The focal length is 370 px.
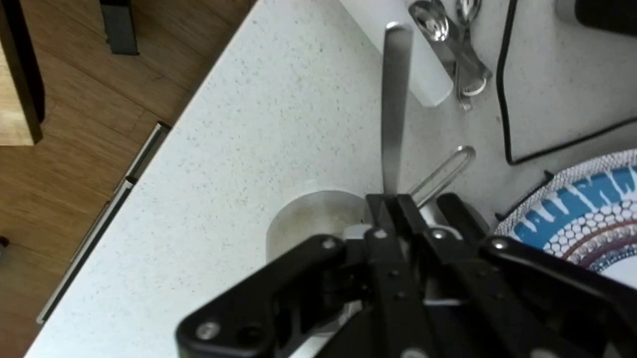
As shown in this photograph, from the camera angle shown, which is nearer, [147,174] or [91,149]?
[147,174]

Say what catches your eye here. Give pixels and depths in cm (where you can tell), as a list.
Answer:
- steel pot (309, 219): 42.5 cm
- worktop (298, 115): 41.2 cm
- wooden floor (74, 169): 140.7 cm
- black cord (503, 100)
- spoon (396, 100): 18.3 cm

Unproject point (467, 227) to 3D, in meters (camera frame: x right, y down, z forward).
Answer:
(0.156, 0.051, 0.391)

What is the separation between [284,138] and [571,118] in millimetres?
371

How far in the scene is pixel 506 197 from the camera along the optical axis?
0.528m

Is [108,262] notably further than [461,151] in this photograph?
Yes

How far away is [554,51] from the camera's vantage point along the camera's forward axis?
423 mm

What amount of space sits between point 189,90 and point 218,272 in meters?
0.988

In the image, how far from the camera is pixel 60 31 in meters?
1.152

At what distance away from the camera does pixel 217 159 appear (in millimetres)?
423

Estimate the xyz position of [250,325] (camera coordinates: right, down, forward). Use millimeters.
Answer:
(-17, 34, 86)

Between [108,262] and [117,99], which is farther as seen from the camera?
[117,99]

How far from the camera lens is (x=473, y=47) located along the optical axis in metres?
0.406

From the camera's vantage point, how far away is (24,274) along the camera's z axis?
1.621m

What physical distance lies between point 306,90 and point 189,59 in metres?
1.027

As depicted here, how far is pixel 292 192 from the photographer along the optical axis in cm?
46.3

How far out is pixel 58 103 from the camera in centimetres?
126.7

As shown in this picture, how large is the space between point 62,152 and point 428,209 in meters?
1.419
